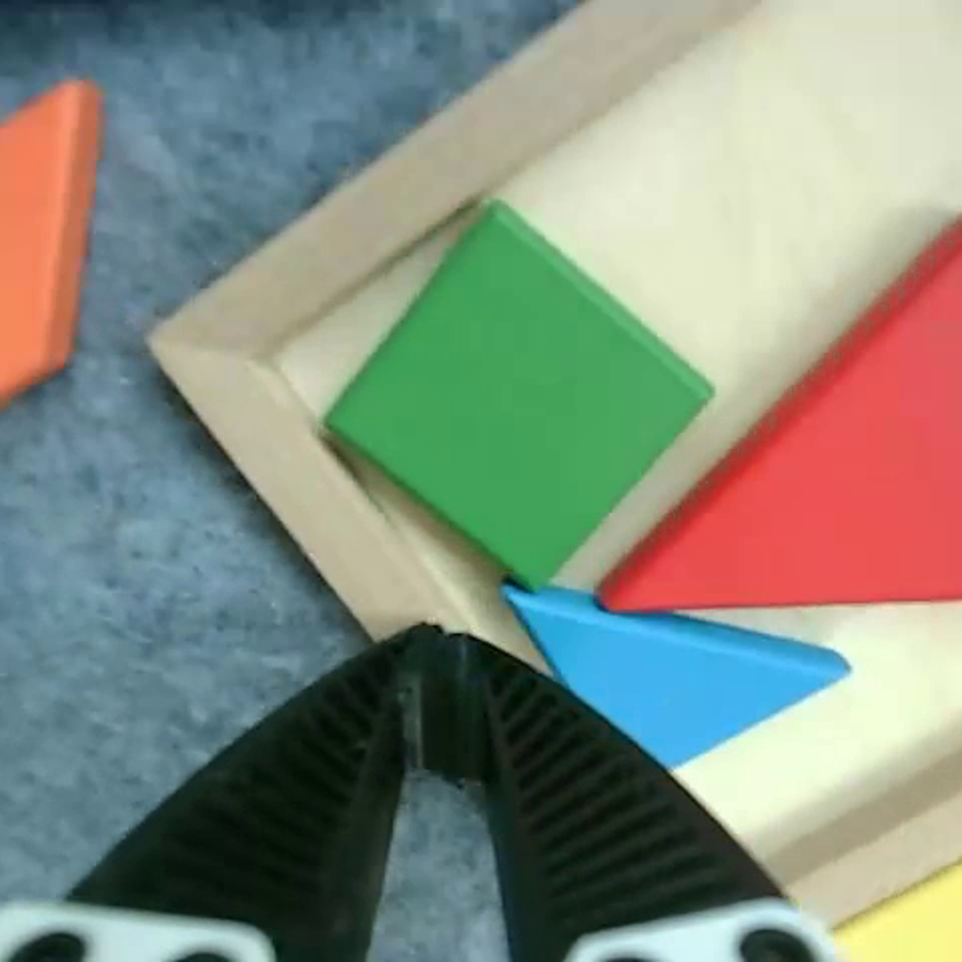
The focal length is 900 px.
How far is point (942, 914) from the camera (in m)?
0.129
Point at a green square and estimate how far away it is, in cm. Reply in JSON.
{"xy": [518, 393], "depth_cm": 11.3}
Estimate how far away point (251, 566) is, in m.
0.126
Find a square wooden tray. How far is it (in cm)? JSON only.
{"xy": [273, 429], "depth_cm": 11.5}
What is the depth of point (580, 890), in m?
0.081
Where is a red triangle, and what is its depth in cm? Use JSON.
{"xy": [912, 484], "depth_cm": 11.3}
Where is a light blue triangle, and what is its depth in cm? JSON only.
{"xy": [672, 670], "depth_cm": 12.2}
